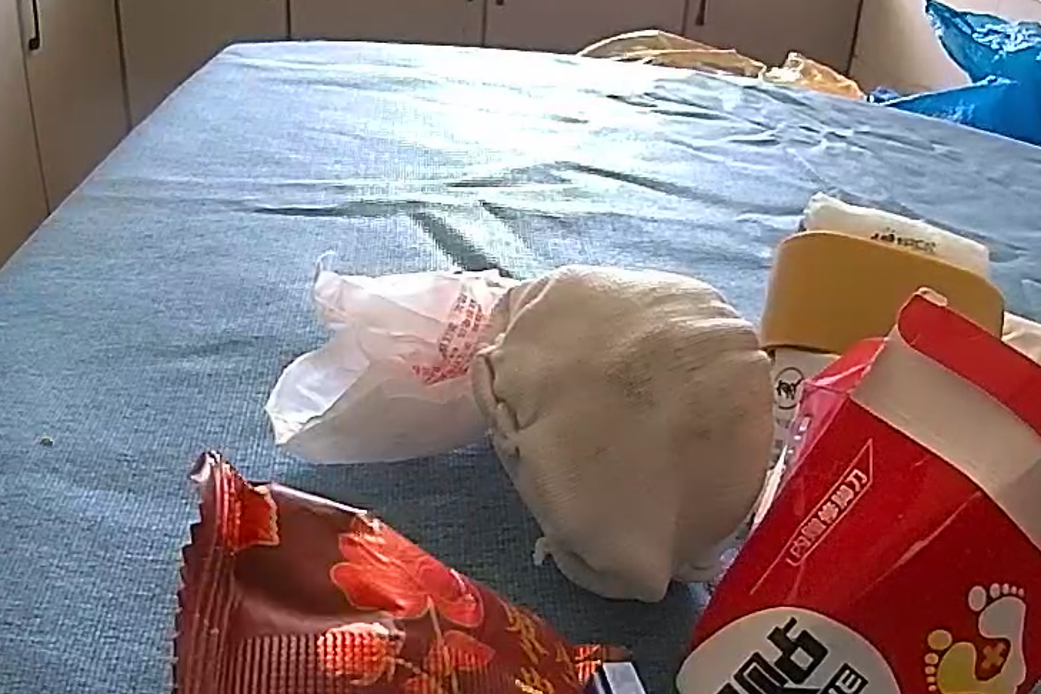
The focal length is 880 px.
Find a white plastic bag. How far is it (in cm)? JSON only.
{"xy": [371, 367], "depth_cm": 18.7}
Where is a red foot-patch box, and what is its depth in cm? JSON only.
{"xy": [900, 610], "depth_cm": 12.6}
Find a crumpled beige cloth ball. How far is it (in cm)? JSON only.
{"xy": [629, 424], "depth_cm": 15.5}
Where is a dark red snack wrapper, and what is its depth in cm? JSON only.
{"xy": [364, 674], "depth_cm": 8.5}
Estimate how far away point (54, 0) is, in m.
1.26
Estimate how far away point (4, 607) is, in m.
0.17
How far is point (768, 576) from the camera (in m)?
0.14
